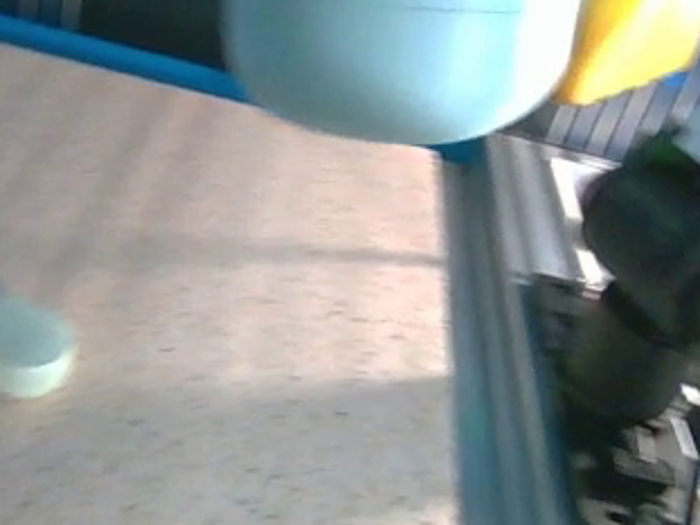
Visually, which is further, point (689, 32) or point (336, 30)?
point (689, 32)

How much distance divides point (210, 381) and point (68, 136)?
236 mm

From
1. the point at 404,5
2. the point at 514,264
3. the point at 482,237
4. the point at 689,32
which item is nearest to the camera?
the point at 404,5

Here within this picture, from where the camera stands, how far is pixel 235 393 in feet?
1.428

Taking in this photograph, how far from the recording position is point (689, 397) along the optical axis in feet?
1.717

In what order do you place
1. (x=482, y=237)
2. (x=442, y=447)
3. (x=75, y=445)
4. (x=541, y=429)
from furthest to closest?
(x=482, y=237)
(x=541, y=429)
(x=442, y=447)
(x=75, y=445)

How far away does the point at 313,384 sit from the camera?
0.455 m

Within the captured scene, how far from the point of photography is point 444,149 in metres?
0.740

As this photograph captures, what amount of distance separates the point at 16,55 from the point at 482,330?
15.97 inches

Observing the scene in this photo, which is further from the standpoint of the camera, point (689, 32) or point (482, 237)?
point (482, 237)

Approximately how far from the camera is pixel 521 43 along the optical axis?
9.7cm

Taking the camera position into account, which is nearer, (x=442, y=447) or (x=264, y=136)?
(x=442, y=447)

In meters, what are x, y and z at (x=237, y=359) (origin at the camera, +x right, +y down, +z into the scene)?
(-0.058, 0.049, 0.454)

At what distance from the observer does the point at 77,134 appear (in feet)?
1.923

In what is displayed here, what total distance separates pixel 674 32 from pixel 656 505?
34.3 cm

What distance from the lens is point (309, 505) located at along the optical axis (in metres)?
0.394

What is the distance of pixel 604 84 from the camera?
132mm

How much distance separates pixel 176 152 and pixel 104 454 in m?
0.266

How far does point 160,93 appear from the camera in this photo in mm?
660

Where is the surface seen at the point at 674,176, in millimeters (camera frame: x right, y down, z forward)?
(150, -40, 409)

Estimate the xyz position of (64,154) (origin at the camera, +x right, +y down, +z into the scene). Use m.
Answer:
(-0.187, -0.071, 0.562)

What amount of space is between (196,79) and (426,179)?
0.219 metres

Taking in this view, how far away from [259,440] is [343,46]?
1.125 feet
